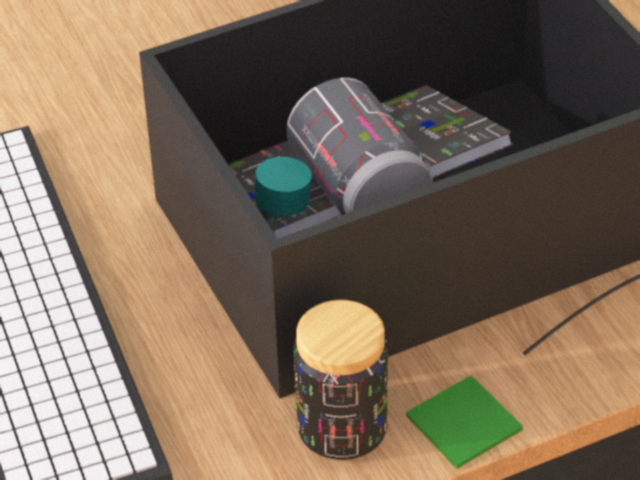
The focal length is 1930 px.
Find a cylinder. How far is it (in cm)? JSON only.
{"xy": [282, 186], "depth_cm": 152.1}
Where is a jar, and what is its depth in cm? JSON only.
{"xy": [354, 146], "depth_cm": 151.0}
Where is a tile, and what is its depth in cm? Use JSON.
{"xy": [464, 421], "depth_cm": 152.2}
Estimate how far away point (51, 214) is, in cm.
168.1
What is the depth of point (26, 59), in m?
1.858
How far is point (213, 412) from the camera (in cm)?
154.1
